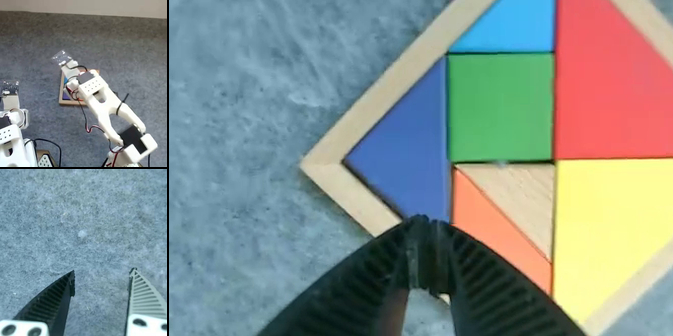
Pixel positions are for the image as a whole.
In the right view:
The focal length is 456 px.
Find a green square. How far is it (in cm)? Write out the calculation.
Pixel: (501, 107)
Opposite edges: (500, 53), (500, 160)
Span in the image = 160 - 53 = 107 px
Real span ≈ 3.6 cm
Distance from the camera = focal length × real span / span in the image = 456 × 3.6 / 107 = 15.3 cm
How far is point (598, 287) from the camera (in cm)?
16.2
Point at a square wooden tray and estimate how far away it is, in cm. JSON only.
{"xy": [429, 52], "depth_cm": 15.0}
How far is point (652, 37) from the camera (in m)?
0.151
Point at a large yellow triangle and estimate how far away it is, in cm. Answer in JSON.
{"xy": [631, 223], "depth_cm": 15.9}
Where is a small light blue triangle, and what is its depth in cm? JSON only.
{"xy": [521, 10], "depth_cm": 14.8}
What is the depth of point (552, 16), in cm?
14.9
